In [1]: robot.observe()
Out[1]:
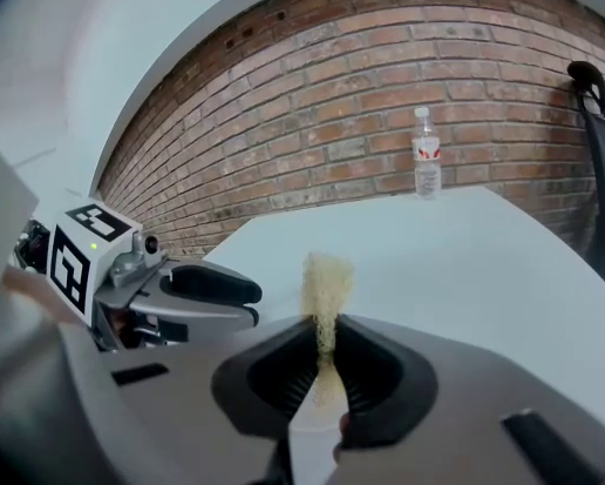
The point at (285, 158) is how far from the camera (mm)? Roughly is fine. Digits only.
535
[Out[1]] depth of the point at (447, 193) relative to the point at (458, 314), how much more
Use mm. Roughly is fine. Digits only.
240
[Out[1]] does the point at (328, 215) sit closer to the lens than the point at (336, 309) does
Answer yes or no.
no
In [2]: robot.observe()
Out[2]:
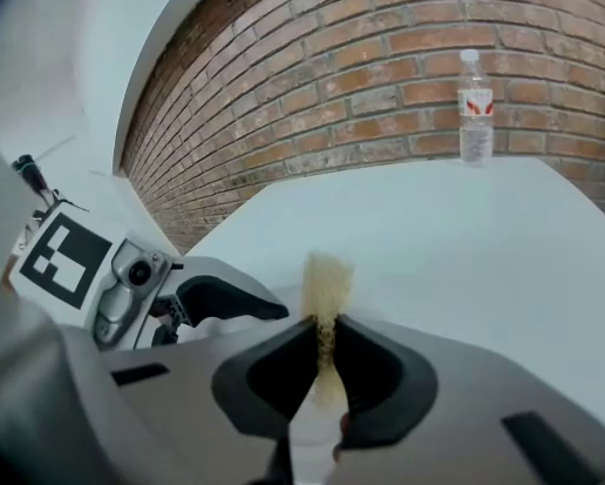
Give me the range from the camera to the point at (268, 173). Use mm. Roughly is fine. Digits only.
604
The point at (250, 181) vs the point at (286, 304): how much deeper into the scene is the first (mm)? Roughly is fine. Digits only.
483
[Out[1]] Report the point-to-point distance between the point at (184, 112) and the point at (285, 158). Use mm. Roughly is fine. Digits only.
514
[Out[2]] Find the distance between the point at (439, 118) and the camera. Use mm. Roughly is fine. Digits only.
265
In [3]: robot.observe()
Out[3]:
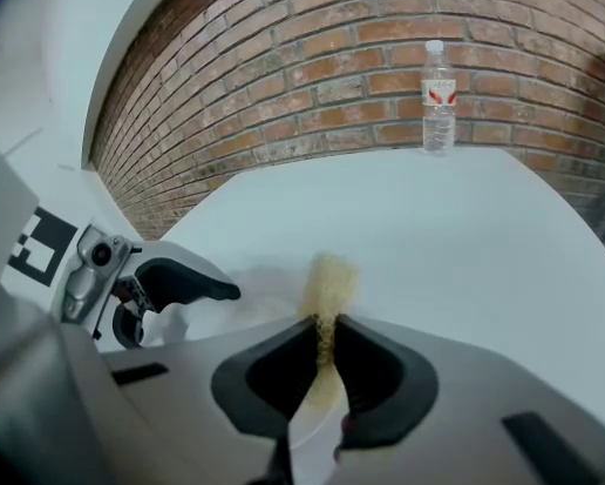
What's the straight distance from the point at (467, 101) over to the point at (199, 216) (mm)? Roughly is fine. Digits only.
688
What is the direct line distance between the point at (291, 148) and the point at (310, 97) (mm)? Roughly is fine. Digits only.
153
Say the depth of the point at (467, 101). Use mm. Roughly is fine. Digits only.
218
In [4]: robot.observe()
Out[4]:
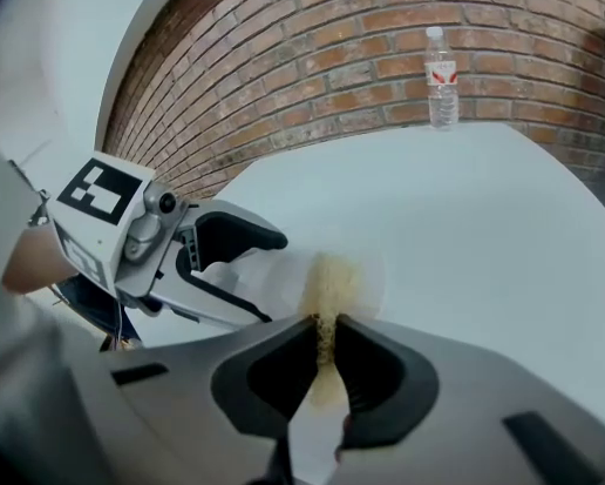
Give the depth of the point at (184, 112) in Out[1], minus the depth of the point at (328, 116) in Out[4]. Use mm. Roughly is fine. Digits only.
139
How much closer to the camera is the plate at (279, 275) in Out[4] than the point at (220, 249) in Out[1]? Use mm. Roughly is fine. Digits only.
318
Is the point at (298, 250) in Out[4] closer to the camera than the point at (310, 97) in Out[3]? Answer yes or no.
yes
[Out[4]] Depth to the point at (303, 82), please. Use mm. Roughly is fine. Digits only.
376
